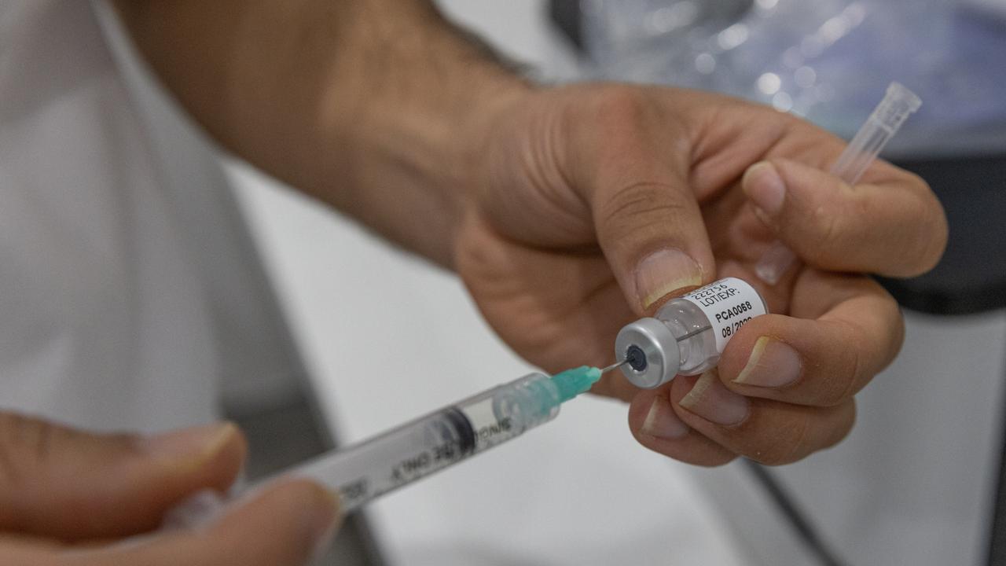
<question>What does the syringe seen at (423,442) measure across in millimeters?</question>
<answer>11</answer>
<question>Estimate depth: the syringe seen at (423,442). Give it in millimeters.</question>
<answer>282</answer>
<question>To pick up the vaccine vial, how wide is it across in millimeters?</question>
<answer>16</answer>
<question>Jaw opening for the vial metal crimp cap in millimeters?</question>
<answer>14</answer>
